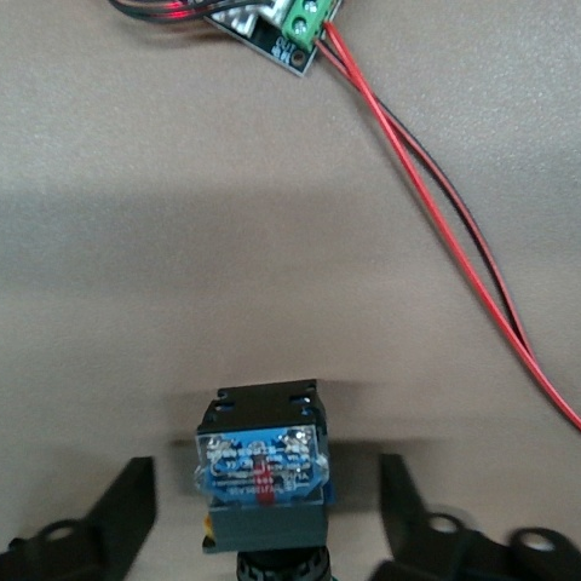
Prompt: pointing at the small circuit board seen at x=269, y=24: required horizontal and vertical move
Response: 3 millimetres right, then 134 millimetres up

